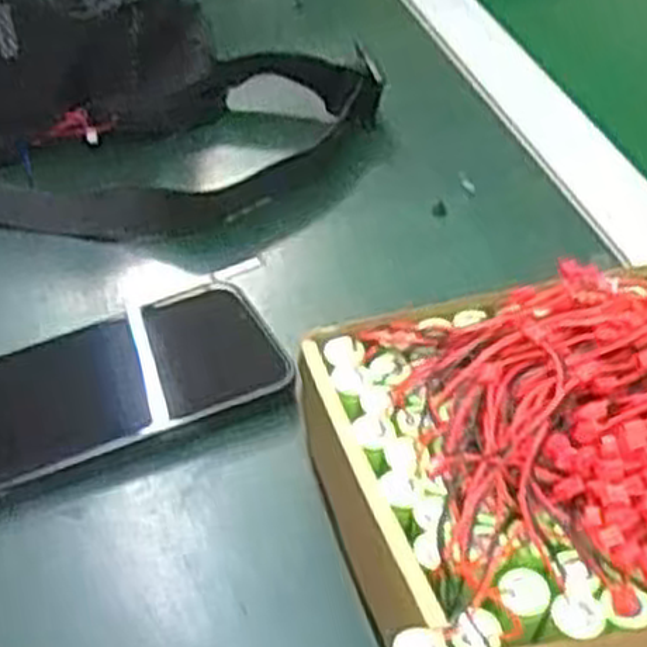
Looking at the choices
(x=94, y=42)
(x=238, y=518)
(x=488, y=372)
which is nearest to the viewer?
(x=488, y=372)

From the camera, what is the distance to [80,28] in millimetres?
515

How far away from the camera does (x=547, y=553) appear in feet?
0.994

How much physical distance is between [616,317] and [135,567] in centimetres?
18.2

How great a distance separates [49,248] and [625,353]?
0.918 ft

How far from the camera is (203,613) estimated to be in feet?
1.132

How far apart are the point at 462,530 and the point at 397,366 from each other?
78 millimetres

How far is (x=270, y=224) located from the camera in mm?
502

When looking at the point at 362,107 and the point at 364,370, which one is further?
the point at 362,107

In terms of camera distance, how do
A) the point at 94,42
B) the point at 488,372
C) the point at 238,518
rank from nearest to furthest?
the point at 488,372, the point at 238,518, the point at 94,42

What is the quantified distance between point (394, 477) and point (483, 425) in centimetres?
3.1

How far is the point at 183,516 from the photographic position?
371mm

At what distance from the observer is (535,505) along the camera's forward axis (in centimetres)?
30.6

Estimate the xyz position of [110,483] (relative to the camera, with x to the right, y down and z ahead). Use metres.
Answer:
(-0.081, 0.061, 0.384)

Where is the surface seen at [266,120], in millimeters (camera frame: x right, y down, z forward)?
(-32, -111, 575)

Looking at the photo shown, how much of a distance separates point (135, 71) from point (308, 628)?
12.69 inches

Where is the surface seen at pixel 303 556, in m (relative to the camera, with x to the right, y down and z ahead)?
(-0.007, 0.081, 0.356)

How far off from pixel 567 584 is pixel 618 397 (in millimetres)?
63

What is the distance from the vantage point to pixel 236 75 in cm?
56.6

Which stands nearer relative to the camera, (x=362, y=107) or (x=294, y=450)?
(x=294, y=450)

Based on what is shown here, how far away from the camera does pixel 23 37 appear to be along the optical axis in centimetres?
51.5

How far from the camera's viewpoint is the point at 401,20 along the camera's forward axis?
26.24 inches

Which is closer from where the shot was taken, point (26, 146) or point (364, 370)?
point (364, 370)
